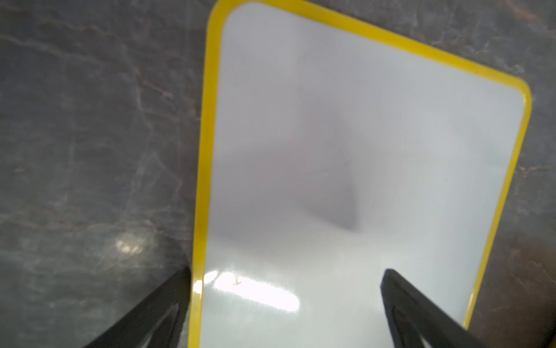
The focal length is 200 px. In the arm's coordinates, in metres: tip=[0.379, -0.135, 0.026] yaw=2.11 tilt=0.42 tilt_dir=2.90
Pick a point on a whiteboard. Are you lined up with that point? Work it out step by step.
Whiteboard: pixel (360, 135)
Where the gripper would land: (273, 266)
Error right in the image ≈ 0.047 m
Error up in the image ≈ 0.065 m
Image right, in the arm's axes = (cos(yaw), sin(yaw)) = (cos(2.11), sin(2.11)) = (-0.513, 0.858)
Image up, in the arm's axes = (-sin(yaw), cos(yaw)) = (-0.858, -0.513)
Move = error right × image right + error up × image up = 0.047 × (-0.513, 0.858) + 0.065 × (-0.858, -0.513) = (-0.080, 0.007) m
Target = tip + move = (0.379, -0.135) + (-0.080, 0.007) = (0.299, -0.128) m
Length of the move = √((-0.080)² + 0.007²) = 0.080 m
Lined up (within 0.02 m)? 0.080 ≥ 0.02, so no
